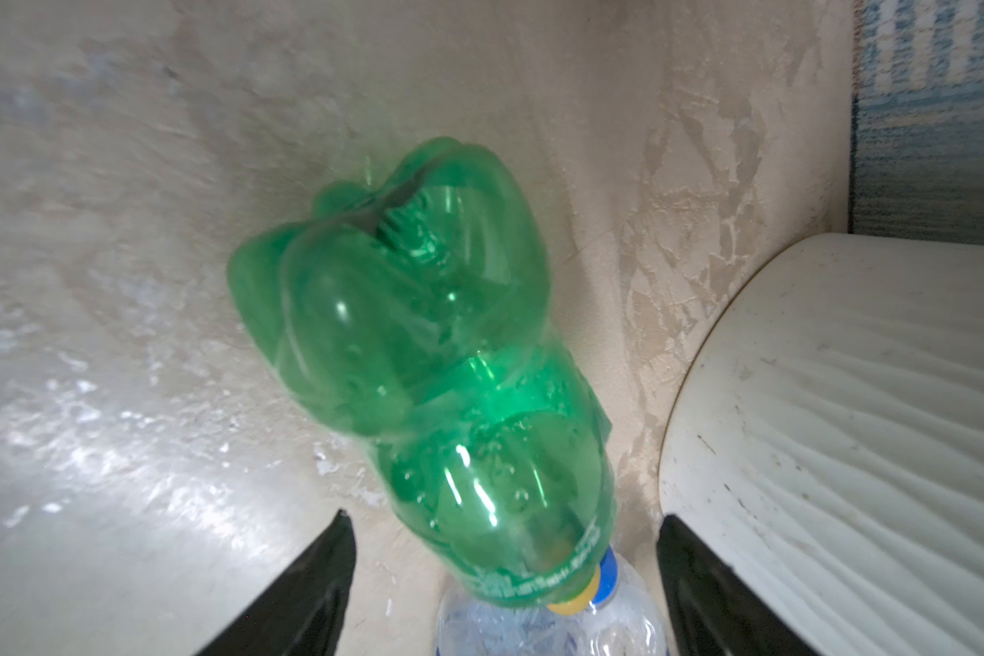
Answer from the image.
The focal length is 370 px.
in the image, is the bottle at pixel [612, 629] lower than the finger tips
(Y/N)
Y.
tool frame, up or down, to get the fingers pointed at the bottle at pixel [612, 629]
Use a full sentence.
In gripper coordinates, pointing straight at the bottle at pixel [612, 629] requires the gripper to move down.
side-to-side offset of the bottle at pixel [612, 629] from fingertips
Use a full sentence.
With respect to the gripper tips, the lateral displacement of the bottle at pixel [612, 629] is 5.2 cm to the right.
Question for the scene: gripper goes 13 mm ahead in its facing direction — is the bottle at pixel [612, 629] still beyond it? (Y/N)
Y
